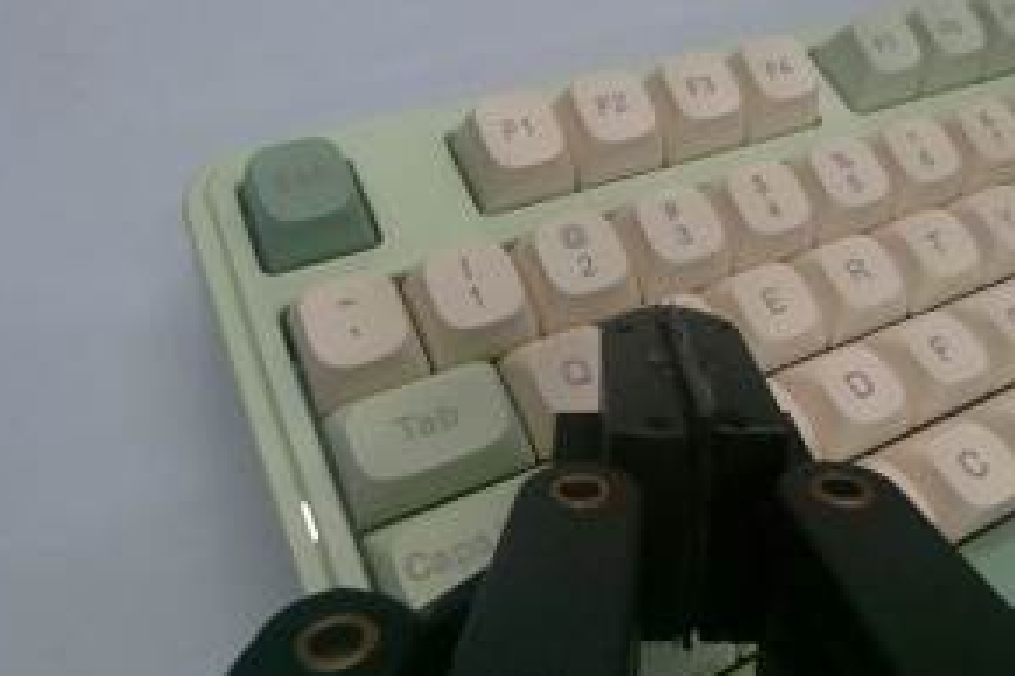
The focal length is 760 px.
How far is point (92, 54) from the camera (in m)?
0.18
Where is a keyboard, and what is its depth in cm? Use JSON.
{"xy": [978, 190], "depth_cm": 15.5}
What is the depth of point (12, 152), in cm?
16.6
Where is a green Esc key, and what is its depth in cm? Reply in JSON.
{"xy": [309, 215], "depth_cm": 11.9}
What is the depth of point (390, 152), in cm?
13.8
